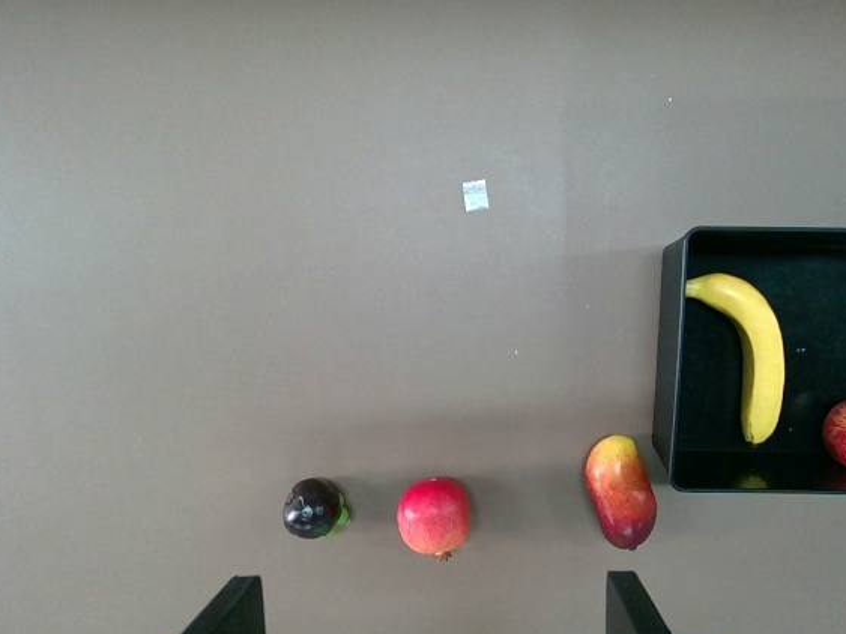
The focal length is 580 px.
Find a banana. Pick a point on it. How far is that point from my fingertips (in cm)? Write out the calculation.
Where the fingertips would meet: at (438, 587), depth ≈ 16.4 cm
Banana: at (729, 293), depth ≈ 56.7 cm
Ahead = object depth - fingertip depth = 56.7 - 16.4 = 40.3 cm
Right of the fingertips ≈ 25.9 cm
Down from the fingertips ≈ -13.4 cm
Straight-line distance = √(ahead² + right² + down²) = √(40.3² + 25.9² + (-13.4)²) = 49.7 cm
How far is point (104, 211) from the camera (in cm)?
61.5
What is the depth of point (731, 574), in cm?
65.6
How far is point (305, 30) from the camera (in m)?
0.58
